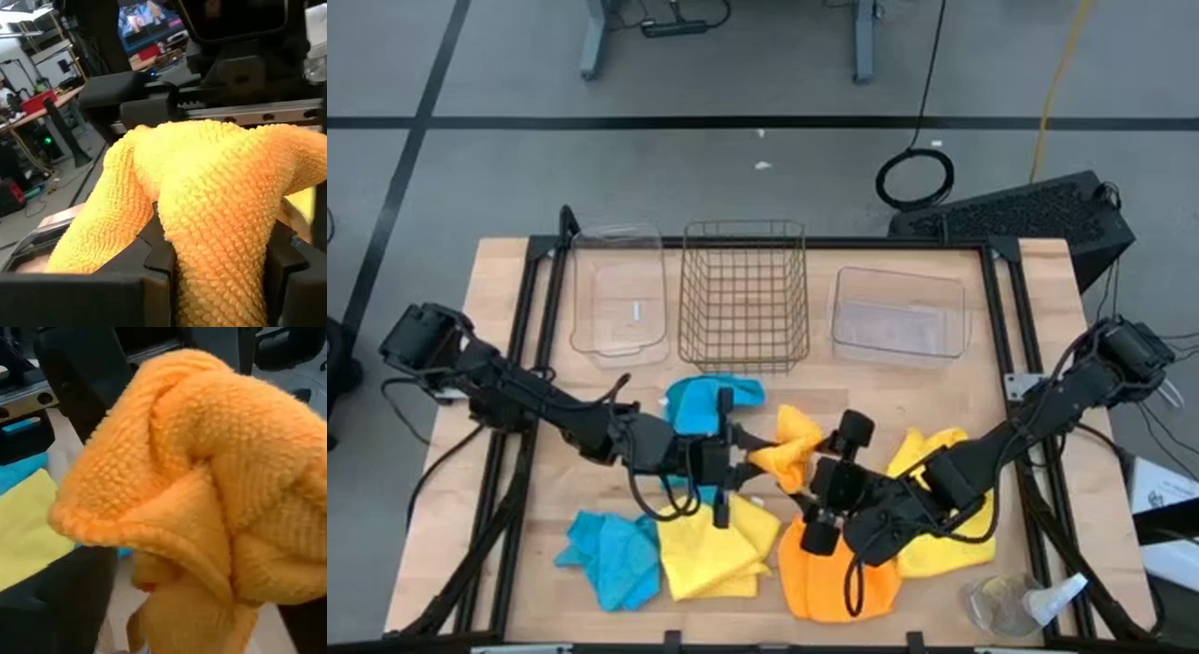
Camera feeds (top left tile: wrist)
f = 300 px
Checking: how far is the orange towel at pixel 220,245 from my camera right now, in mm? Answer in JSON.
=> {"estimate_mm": 75}
